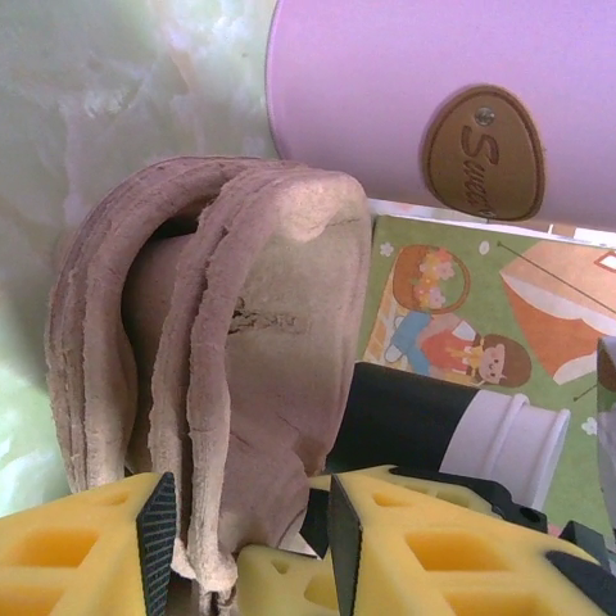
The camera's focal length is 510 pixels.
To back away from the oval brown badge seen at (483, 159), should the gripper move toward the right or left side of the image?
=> Left
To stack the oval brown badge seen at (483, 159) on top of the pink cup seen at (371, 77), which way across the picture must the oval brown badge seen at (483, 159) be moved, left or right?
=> Left
